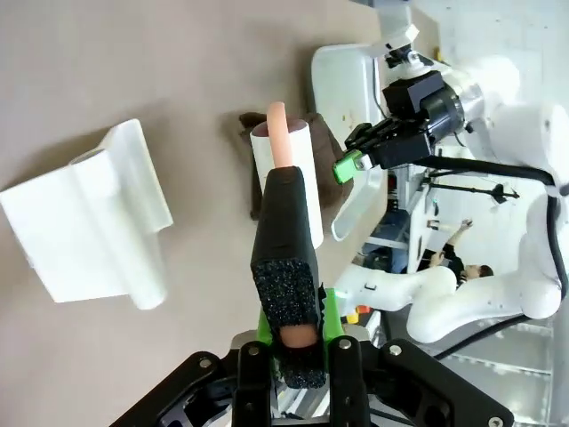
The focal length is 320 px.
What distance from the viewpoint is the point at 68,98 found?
19.5 cm

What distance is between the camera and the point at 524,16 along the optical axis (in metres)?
2.117

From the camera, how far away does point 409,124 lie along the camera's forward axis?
0.313m

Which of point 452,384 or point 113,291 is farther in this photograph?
point 113,291

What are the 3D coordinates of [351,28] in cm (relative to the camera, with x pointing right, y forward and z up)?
(12.7, 58.1, 42.6)

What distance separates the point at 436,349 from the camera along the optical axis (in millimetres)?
3299

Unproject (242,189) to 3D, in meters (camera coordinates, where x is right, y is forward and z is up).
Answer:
(-0.063, 0.400, 0.052)

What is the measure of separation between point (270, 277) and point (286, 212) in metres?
0.030

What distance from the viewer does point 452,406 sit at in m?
0.073

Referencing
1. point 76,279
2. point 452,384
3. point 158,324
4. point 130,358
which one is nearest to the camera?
point 452,384

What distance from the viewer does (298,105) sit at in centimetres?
47.0

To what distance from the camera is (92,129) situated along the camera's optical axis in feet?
0.726

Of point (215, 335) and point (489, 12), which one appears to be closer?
point (215, 335)

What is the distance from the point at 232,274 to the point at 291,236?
321 mm

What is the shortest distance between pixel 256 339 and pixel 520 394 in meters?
3.684

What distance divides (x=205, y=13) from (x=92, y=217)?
26.0 cm

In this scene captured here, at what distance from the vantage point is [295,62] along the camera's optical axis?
44.3cm

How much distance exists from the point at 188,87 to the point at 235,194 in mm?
143

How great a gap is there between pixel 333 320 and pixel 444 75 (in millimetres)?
335

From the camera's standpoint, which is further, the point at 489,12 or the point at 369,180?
the point at 489,12

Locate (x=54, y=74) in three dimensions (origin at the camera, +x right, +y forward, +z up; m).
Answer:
(-0.184, 0.179, 0.121)

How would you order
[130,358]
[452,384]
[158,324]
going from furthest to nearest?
[158,324] → [130,358] → [452,384]

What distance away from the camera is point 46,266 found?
19.4 cm
